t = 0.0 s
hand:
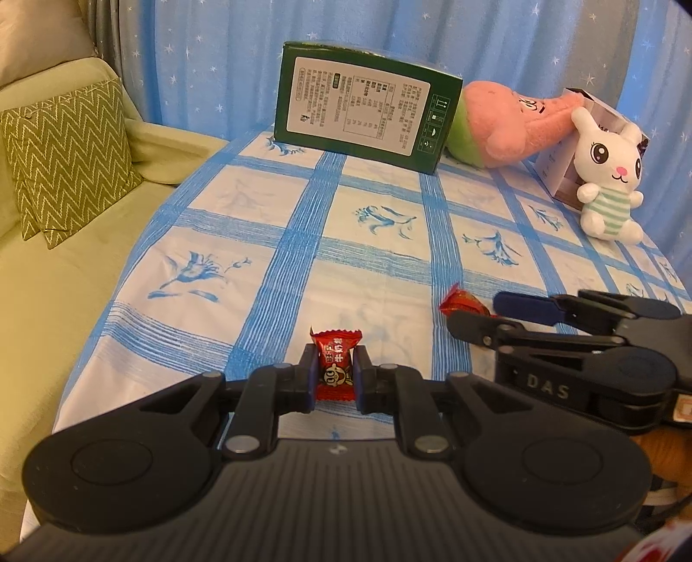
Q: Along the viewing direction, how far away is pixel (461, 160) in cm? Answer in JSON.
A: {"value_cm": 42.9}
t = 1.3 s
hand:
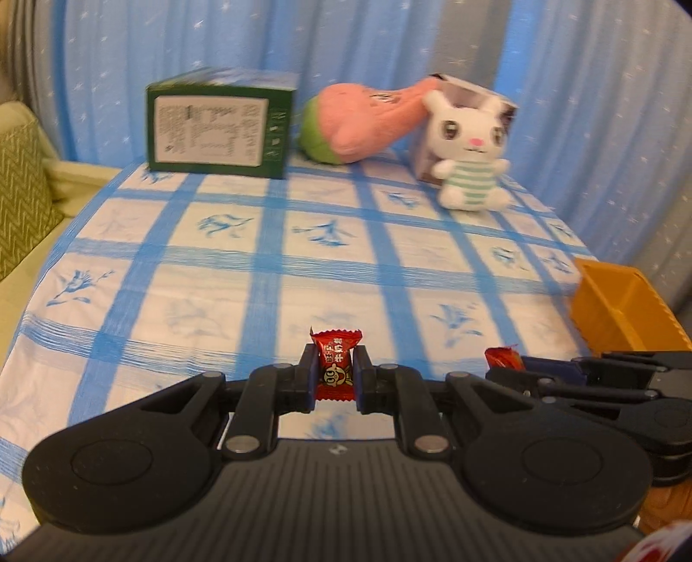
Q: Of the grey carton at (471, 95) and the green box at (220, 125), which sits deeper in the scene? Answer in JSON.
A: {"value": "grey carton"}
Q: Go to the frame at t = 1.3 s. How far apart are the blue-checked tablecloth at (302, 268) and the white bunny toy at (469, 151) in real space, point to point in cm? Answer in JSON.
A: {"value_cm": 29.8}
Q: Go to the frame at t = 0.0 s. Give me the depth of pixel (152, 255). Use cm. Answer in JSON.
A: {"value_cm": 20.4}
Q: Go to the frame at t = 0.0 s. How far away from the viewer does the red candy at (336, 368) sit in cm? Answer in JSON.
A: {"value_cm": 14.2}
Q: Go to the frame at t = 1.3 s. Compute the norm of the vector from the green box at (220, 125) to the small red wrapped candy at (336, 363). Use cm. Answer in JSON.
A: {"value_cm": 35.6}
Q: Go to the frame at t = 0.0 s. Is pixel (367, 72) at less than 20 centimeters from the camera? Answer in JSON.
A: {"value": false}
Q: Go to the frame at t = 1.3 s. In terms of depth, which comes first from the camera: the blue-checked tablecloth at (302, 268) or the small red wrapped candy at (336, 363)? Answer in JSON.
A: {"value": "small red wrapped candy"}
